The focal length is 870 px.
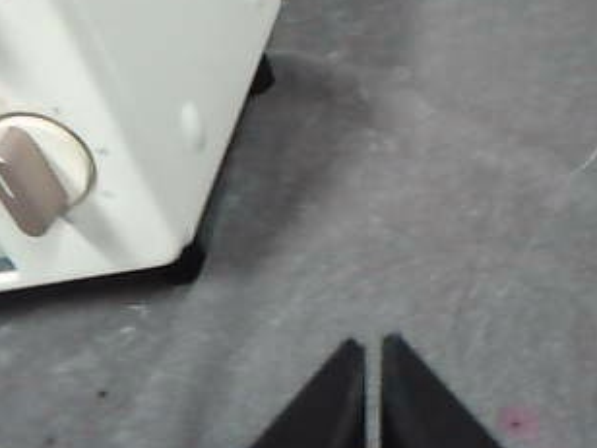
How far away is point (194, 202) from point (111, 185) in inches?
1.56

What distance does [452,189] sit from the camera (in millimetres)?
345

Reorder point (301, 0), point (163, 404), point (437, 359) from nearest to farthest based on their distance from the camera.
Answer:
point (437, 359) → point (163, 404) → point (301, 0)

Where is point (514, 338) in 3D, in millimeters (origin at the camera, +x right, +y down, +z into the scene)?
(69, 36, 277)

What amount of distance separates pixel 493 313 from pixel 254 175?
14.7cm

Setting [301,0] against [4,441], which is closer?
[4,441]

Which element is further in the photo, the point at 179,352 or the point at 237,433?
the point at 179,352

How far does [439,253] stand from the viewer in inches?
12.55

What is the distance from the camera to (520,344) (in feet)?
0.898

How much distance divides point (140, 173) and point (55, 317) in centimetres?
9.6

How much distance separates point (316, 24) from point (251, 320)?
238mm

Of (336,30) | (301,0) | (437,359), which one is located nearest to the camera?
(437,359)

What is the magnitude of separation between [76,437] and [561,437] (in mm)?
158

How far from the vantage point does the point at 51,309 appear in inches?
14.29

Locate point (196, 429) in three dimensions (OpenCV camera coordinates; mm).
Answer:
(-32, 65, 289)

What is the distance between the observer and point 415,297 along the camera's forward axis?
11.99 inches

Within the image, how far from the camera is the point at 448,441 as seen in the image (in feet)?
0.300

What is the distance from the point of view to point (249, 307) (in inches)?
12.91

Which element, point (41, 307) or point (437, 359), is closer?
point (437, 359)

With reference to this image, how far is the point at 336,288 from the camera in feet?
1.053

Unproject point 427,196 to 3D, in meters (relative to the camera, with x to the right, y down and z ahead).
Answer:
(0.052, -0.011, 0.347)

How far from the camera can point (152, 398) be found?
307 mm

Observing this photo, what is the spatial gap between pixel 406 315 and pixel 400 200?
0.212 ft
